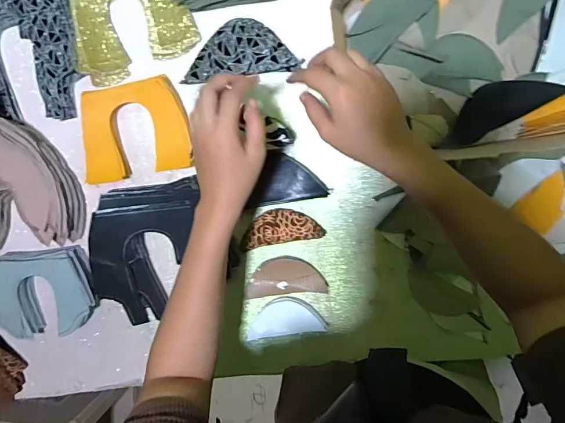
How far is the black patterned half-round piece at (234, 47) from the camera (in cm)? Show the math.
Edge pixels: (183, 76), (303, 60)
Actual size: about 16.1 cm
Size in pixels = sqrt((303 - 183)^2 + (76 - 60)^2) = 121 px
Focal length: about 380 px
Depth = focal length * actual size / size in pixels = 380 * 16.1 / 121 = 50.6 cm
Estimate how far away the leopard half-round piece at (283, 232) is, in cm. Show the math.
Edge pixels: (241, 244), (325, 229)
Actual size: about 11.9 cm
Size in pixels = sqrt((325 - 241)^2 + (244 - 229)^2) = 85 px
Depth = focal length * actual size / size in pixels = 380 * 11.9 / 85 = 53.2 cm
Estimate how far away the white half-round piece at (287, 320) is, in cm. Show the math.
Edge pixels: (246, 333), (326, 322)
Actual size: about 11.6 cm
Size in pixels = sqrt((326 - 246)^2 + (333 - 322)^2) = 81 px
Depth = focal length * actual size / size in pixels = 380 * 11.6 / 81 = 54.4 cm
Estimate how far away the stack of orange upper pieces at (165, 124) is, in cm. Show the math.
Edge pixels: (82, 137), (187, 116)
Actual size: about 14.9 cm
Size in pixels = sqrt((187 - 82)^2 + (137 - 116)^2) = 107 px
Depth = focal length * actual size / size in pixels = 380 * 14.9 / 107 = 52.9 cm
